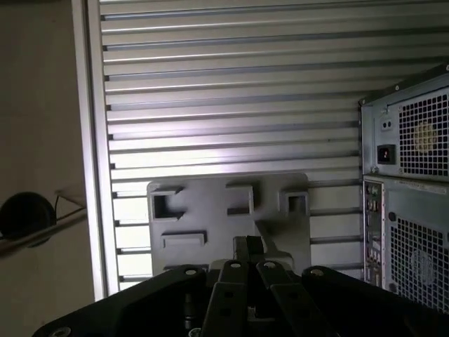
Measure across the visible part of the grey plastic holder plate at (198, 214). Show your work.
Real size ≈ 21.6 cm
Edges: (150, 227), (309, 222)
Size in pixels = sqrt((309 - 150)^2 + (227 - 222)^2) = 159 px
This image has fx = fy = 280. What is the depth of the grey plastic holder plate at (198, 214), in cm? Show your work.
Depth = focal length * real size / size in pixels = 280 * 21.6 / 159 = 38.0 cm
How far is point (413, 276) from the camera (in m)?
0.28
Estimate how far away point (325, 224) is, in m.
0.38
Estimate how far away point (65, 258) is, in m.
1.18
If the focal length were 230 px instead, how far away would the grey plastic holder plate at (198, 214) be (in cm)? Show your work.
Depth = focal length * real size / size in pixels = 230 * 21.6 / 159 = 31.2 cm
